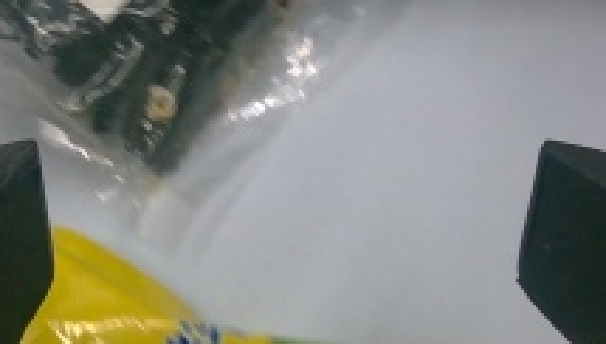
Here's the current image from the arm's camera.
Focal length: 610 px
Query: Camera-to-surface at <593, 274> range?
Options: 8.7 centimetres | 26.6 centimetres | 15.2 centimetres
Result: 8.7 centimetres
Query: Camera-to-surface at <238, 300> range?
Options: 55.3 centimetres | 33.3 centimetres | 92.1 centimetres | 20.0 centimetres
Result: 20.0 centimetres
Query: Camera-to-surface at <384, 243> range?
Options: 69.2 centimetres | 38.9 centimetres | 21.8 centimetres | 12.3 centimetres
Result: 21.8 centimetres
Query: Camera-to-surface at <319, 246> range?
Options: 219.1 centimetres | 21.6 centimetres | 101.2 centimetres | 46.7 centimetres
Result: 21.6 centimetres
Query: Camera-to-surface at <350, 272> range?
Options: 35.3 centimetres | 59.2 centimetres | 99.4 centimetres | 21.0 centimetres
Result: 21.0 centimetres
Query: Camera-to-surface at <60, 102> range?
Options: 38.2 centimetres | 67.5 centimetres | 21.6 centimetres | 119.3 centimetres
Result: 21.6 centimetres
Query: Checking: how far is the surface at <345, 342> from my camera right now?
Options: 19.3 centimetres | 11.4 centimetres | 6.7 centimetres
Result: 19.3 centimetres
Query: Can you estimate how far the surface at <60, 102> is from the surface at <238, 300>?
Options: 20.0 centimetres | 2.2 centimetres | 9.6 centimetres | 4.6 centimetres
Result: 9.6 centimetres
